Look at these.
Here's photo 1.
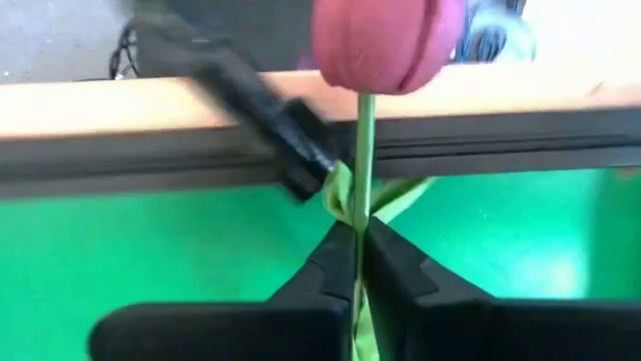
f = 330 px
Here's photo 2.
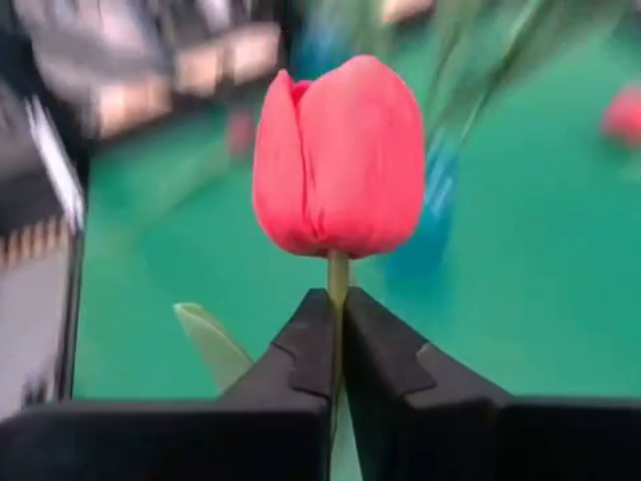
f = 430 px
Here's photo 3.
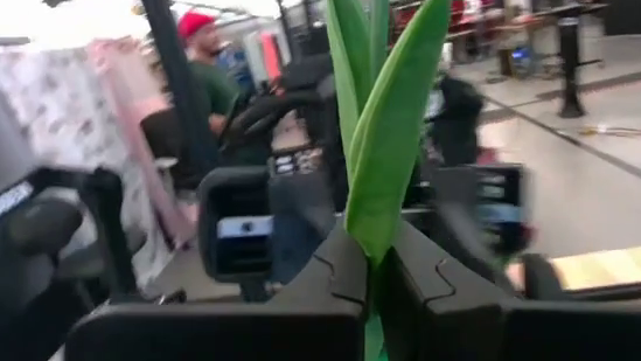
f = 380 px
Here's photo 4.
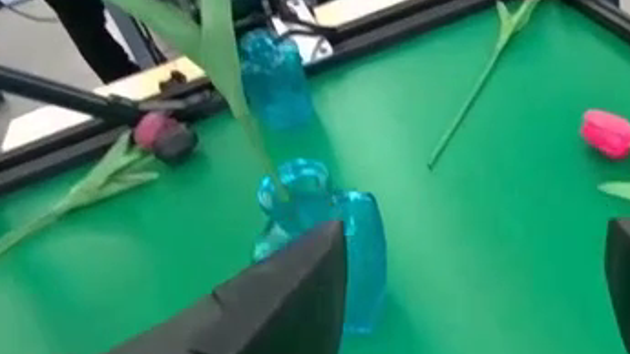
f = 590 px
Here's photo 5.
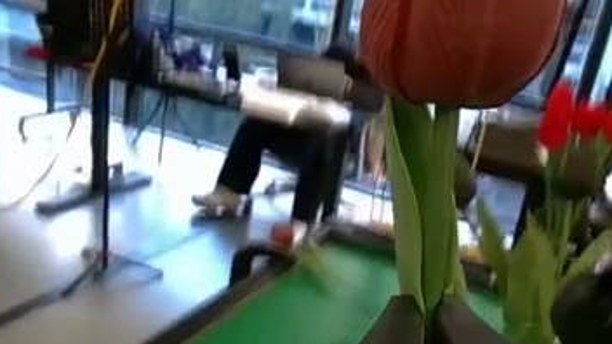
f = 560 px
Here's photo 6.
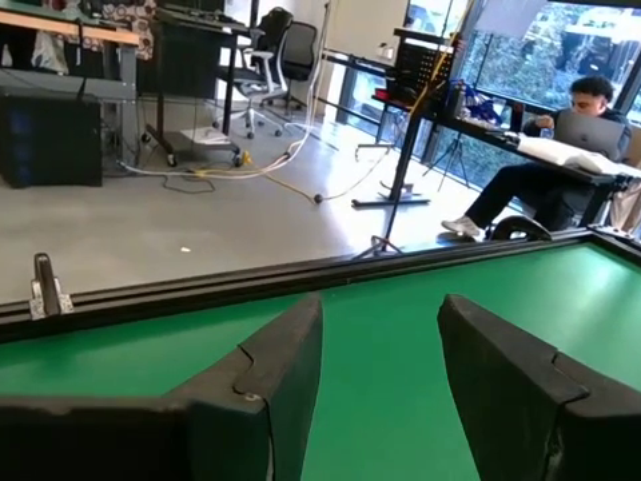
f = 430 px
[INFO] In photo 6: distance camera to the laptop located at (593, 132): 200.7 cm
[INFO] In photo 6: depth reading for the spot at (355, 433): 28.2 cm
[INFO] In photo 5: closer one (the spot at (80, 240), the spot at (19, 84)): the spot at (80, 240)
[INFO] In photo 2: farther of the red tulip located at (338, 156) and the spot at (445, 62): the spot at (445, 62)
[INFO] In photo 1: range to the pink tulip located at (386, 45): 7.2 cm
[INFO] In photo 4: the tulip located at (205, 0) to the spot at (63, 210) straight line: 40.7 cm
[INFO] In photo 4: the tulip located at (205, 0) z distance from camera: 32.6 cm
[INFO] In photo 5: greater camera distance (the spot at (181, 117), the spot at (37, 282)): the spot at (181, 117)
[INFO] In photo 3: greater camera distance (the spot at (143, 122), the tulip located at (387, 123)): the spot at (143, 122)
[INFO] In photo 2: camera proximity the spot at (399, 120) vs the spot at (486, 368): the spot at (399, 120)
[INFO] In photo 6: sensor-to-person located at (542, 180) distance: 234.8 cm
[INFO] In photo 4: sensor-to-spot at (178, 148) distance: 65.7 cm
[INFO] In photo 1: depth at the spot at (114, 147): 10.7 cm
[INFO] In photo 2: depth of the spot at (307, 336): 7.9 cm
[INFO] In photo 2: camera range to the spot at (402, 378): 6.6 cm
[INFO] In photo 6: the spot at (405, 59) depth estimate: 241.5 cm
